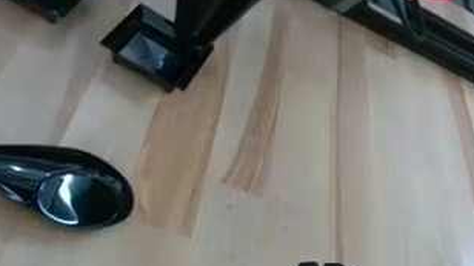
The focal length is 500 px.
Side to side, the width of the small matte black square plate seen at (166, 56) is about 6 centimeters.
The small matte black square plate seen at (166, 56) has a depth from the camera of 36 centimeters.
